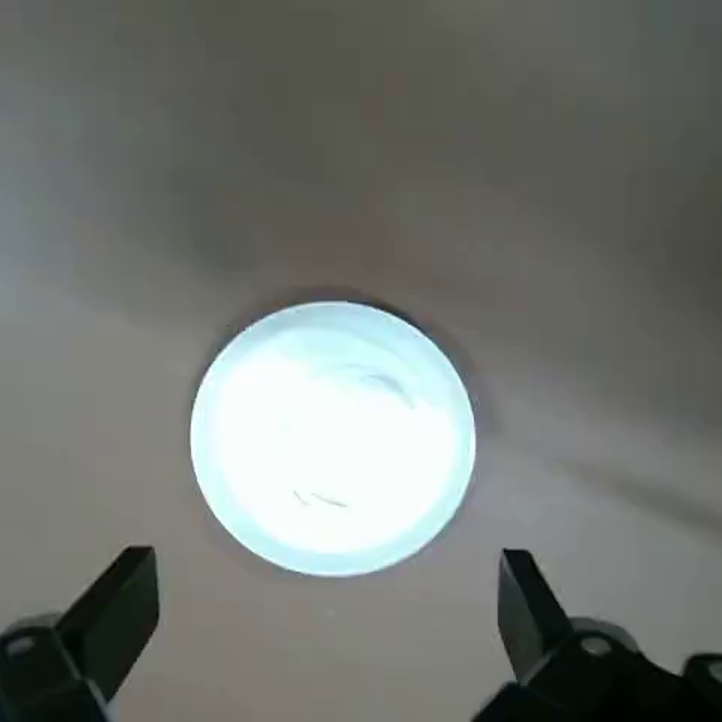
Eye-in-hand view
Input: How far does the hand need to go straight ahead to be even with the white round disc seen at (334, 435)?
Output: 23.4 cm
Input: hand lined up w/ the white round disc seen at (334, 435) to within 1 cm? (yes/no)
Output: No
